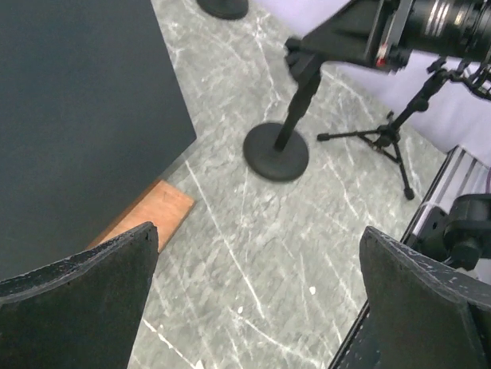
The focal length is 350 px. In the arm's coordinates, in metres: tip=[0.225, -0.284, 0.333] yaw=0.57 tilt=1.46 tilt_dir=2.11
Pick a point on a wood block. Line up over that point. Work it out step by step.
Wood block: pixel (162, 208)
Spot straight below the gripper: (187, 342)
Gap right in the image ~ -0.058 m
Gap up in the image ~ 0.158 m
Image right, in the arm's axes = (cos(yaw), sin(yaw)) = (cos(0.57), sin(0.57)) = (0.842, 0.540)
Image up, in the arm's axes = (-sin(yaw), cos(yaw)) = (-0.540, 0.842)
Move = gap right * image right + gap up * image up = -0.058 * (0.842, 0.540) + 0.158 * (-0.540, 0.842) = (-0.134, 0.102) m
Goal = tip + move = (0.225, -0.284) + (-0.134, 0.102) = (0.091, -0.182) m
Length of the move = sqrt((-0.134)**2 + 0.102**2) = 0.168 m
Lined up to begin with (within 0.02 m)? 0.168 >= 0.02, so no
